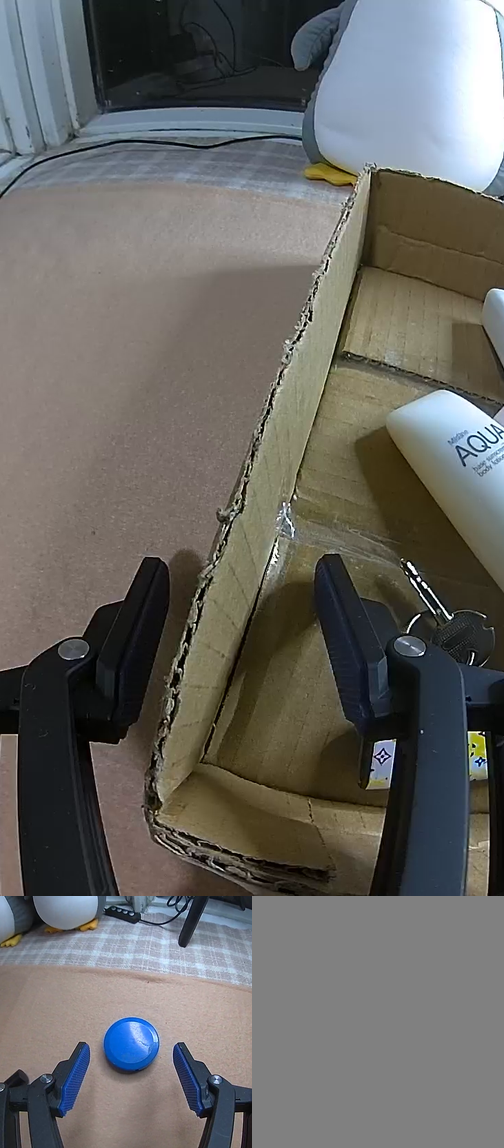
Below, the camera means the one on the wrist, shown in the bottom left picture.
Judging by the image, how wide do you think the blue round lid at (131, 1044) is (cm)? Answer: I'd estimate 4.9 cm.
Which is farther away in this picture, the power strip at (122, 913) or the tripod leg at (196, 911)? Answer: The farther one is the power strip.
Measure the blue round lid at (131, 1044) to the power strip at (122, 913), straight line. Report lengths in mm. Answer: About 226 mm apart.
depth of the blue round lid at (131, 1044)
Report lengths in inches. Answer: About 5.7 in.
